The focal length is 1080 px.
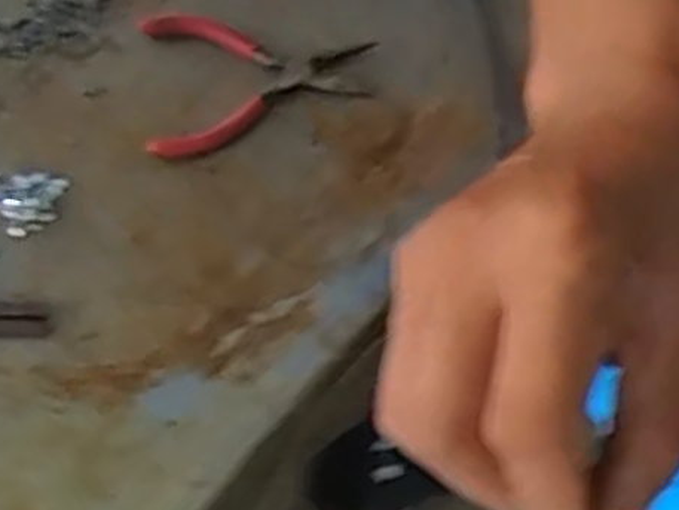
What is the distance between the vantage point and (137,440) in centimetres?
61.6

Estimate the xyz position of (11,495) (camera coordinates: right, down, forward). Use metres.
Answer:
(-0.188, 0.138, 0.594)

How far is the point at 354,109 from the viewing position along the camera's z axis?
707 mm

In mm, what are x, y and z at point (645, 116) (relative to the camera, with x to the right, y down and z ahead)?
(80, -36, 305)

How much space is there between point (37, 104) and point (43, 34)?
5.1cm

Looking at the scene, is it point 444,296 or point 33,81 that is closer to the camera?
point 444,296

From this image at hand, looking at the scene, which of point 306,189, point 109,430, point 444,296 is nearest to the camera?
point 444,296

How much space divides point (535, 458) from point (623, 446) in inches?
1.29

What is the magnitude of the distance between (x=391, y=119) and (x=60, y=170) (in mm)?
212

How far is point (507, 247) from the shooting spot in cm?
26.8

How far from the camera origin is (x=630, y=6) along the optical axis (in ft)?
1.088

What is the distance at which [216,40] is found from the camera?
711 millimetres

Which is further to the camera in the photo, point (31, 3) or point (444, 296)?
point (31, 3)

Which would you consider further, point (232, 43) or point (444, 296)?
point (232, 43)

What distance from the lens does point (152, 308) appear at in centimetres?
64.2

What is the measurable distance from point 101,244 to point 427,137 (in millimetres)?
217

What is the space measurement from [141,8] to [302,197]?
0.170m

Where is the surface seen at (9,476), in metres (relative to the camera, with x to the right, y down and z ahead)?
(-0.190, 0.127, 0.598)

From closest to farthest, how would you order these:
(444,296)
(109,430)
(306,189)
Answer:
(444,296)
(109,430)
(306,189)

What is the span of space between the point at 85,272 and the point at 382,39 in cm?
24.5

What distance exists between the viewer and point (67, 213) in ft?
2.171

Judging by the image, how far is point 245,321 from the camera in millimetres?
646

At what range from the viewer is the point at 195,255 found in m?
0.656
